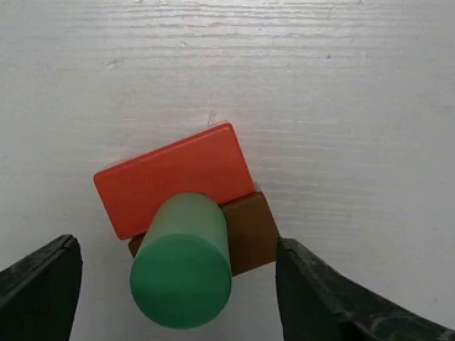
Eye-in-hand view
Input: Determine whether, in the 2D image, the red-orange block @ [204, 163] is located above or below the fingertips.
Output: Above.
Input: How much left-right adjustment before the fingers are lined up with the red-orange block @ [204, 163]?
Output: Right 0.009 meters.
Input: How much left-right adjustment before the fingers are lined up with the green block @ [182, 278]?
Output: Right 0.002 meters.
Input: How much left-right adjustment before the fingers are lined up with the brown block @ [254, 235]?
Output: Right 0.030 meters.
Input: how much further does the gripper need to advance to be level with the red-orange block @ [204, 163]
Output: 0.049 meters.
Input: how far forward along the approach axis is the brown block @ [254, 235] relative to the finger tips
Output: 0.030 meters.
